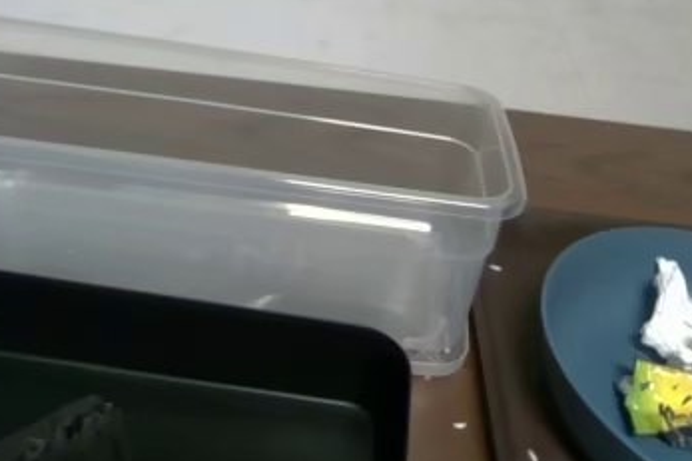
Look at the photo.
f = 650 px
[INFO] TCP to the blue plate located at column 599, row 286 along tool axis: 9.5 in
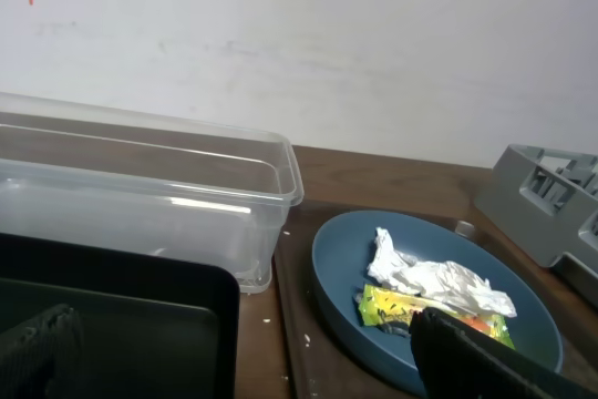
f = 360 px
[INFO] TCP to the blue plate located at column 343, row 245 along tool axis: 9.4 in
